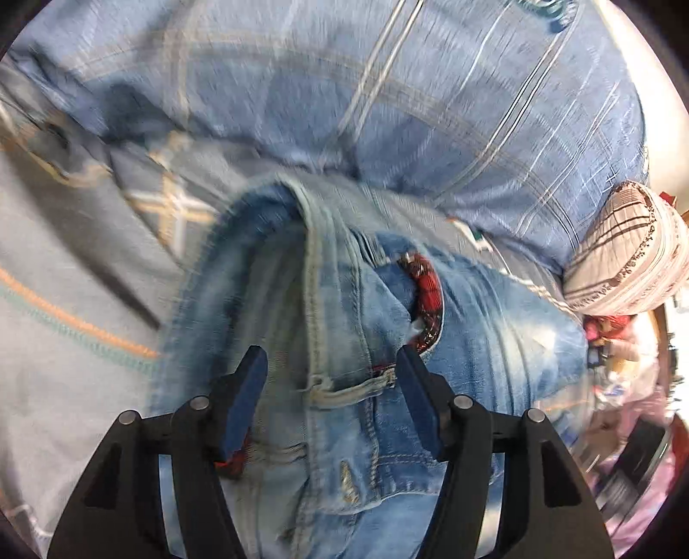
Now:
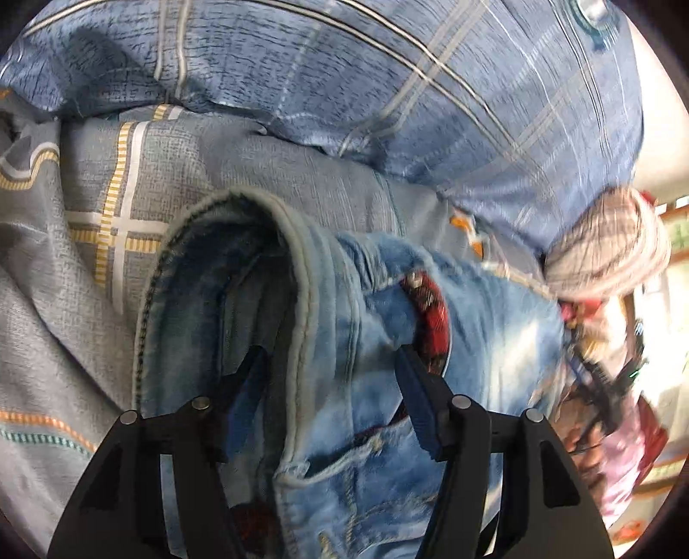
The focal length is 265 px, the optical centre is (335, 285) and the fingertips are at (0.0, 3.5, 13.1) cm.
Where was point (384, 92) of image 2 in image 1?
[338, 111]
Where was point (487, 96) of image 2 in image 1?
[439, 99]
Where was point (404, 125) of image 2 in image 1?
[362, 137]
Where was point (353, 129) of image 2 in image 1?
[324, 145]
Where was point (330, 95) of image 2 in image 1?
[296, 118]
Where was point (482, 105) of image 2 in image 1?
[435, 108]
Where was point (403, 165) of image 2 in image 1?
[382, 175]
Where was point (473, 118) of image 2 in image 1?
[430, 123]
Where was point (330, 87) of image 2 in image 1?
[294, 112]
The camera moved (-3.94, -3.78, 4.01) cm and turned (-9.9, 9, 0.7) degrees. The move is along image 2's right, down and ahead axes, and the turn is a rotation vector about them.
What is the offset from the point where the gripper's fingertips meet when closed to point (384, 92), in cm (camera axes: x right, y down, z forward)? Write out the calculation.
In image 1: (338, 111)
Lens distortion: too large to triangulate
Estimated depth ≈ 15.0 cm
Right of the camera ≈ 3.5 cm
Down from the camera ≈ -13.8 cm
Offset = (right, down, depth) - fingertips = (3.5, -13.8, 15.0) - (0.0, 3.5, 13.1) = (3.5, -17.3, 1.9) cm
Between the fingers? no
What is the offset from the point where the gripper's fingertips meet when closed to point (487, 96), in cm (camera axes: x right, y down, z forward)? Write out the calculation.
In image 1: (439, 99)
Lens distortion: too large to triangulate
Estimated depth ≈ 15.1 cm
Right of the camera ≈ 12.7 cm
Down from the camera ≈ -15.7 cm
Offset = (right, down, depth) - fingertips = (12.7, -15.7, 15.1) - (0.0, 3.5, 13.1) = (12.7, -19.2, 2.0) cm
Between the fingers? no
